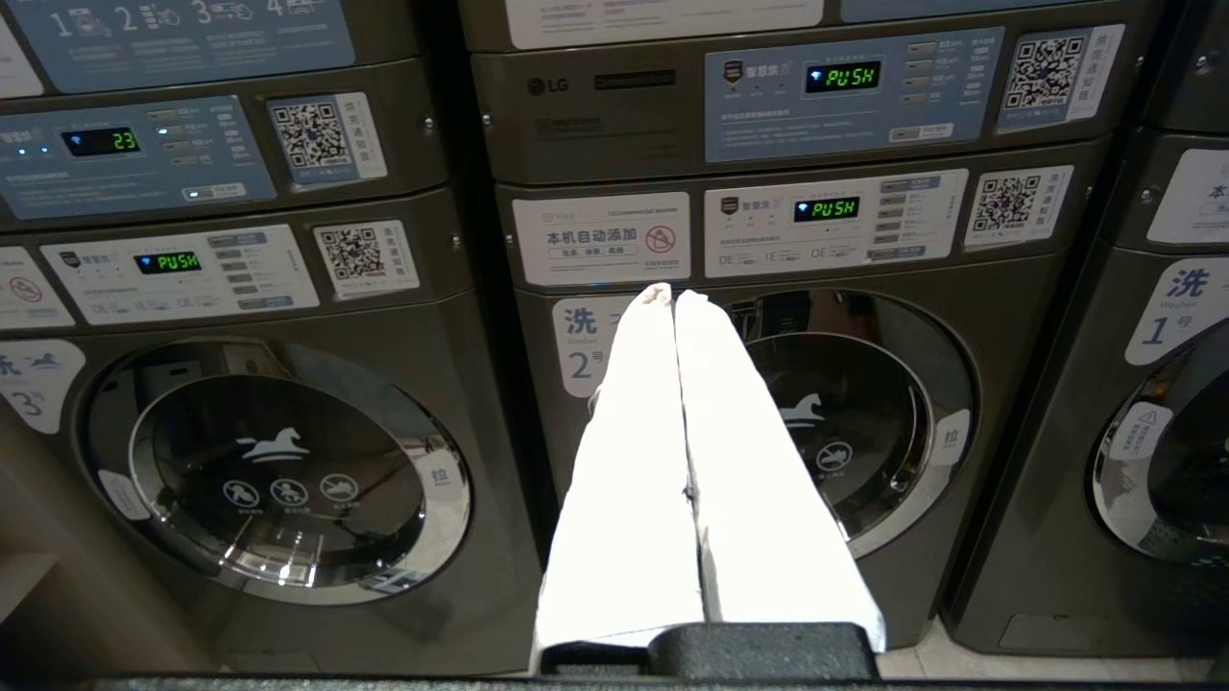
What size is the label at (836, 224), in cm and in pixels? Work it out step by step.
True size ~ 28.4 cm
Edge pixels: (704, 235), (958, 214)
Apparent size = sqrt((958 - 704)**2 + (235 - 214)**2) = 255 px
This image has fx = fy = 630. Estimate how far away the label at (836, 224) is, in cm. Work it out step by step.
Distance = focal length * true size / apparent size = 630 * 28.4 / 255 = 70.2 cm
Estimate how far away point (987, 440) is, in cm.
92.1
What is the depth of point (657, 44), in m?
0.587
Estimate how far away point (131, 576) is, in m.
1.100
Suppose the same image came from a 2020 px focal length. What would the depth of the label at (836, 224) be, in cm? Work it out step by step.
Distance = focal length * true size / apparent size = 2020 * 28.4 / 255 = 225.0 cm
